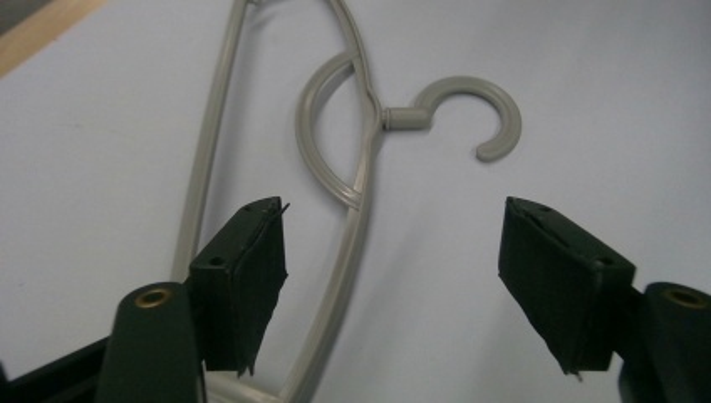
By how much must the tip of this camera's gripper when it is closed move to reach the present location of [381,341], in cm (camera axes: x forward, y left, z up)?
(5.4, -0.2, -5.7)

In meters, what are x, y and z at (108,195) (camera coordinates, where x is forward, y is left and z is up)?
(0.218, 0.150, 0.003)

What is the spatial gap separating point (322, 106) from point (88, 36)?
8.58 inches

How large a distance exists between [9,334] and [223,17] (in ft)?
0.819

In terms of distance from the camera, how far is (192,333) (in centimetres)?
5.8

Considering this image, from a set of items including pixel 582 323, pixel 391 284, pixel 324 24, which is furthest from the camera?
pixel 324 24

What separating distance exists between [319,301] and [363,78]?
0.469 feet

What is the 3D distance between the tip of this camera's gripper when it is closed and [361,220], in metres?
0.077

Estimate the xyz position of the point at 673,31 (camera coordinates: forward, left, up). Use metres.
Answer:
(0.239, -0.209, 0.112)

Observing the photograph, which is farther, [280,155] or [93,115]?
[93,115]

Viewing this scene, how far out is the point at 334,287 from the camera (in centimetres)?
17.5

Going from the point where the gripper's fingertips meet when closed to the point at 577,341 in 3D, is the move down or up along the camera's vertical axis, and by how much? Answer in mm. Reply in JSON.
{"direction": "down", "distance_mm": 21}

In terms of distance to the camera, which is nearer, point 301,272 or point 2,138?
point 301,272

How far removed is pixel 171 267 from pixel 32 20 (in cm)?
32.5

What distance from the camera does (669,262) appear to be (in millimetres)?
172

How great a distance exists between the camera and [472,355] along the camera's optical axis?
0.161 meters

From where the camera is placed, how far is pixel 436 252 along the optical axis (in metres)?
0.185

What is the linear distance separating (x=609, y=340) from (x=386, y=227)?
128mm

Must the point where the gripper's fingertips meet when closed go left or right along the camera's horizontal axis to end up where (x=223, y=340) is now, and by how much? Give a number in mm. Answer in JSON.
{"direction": "left", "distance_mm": 36}

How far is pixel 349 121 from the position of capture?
22.8cm

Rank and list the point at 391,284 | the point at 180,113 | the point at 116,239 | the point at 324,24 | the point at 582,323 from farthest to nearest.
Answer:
1. the point at 324,24
2. the point at 180,113
3. the point at 116,239
4. the point at 391,284
5. the point at 582,323

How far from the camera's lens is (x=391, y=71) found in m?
0.246

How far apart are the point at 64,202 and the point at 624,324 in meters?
0.273

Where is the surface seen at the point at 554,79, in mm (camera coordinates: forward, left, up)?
(230, -126, 77)

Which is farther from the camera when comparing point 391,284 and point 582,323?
point 391,284

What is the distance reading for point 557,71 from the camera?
23.3cm

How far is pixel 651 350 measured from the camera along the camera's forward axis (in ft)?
0.190
